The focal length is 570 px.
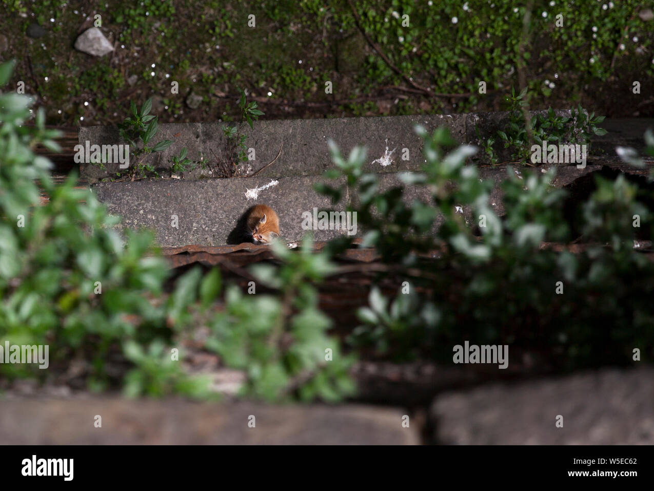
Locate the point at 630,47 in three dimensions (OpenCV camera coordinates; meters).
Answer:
(3.01, -1.97, 5.67)

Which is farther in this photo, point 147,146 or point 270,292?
point 147,146

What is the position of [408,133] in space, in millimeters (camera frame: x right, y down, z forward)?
(569, -778, 3984)

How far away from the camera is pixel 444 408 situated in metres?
1.26

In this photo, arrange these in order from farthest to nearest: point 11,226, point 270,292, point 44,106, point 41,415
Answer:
point 44,106
point 270,292
point 11,226
point 41,415

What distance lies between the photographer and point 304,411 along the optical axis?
1236 mm

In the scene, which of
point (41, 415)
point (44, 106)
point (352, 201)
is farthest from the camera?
point (44, 106)

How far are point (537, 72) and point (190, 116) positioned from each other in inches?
137

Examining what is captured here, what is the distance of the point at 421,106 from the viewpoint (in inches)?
222

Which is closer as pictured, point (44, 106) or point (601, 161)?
point (601, 161)

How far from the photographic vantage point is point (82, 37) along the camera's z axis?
560 centimetres

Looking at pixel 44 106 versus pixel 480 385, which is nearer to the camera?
pixel 480 385

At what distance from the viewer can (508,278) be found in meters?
1.55

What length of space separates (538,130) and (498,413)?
2.98m

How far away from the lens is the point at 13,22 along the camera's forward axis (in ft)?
18.3

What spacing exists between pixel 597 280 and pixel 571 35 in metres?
4.97

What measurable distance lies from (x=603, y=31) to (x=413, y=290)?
16.2 ft

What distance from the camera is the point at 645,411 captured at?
4.00 ft

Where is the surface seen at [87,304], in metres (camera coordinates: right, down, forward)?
(-0.60, 0.15, 1.43)

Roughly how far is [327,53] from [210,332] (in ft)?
15.4

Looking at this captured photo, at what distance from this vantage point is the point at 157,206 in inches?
146

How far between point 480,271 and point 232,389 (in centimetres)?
72

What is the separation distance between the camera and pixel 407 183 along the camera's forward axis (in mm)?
3740
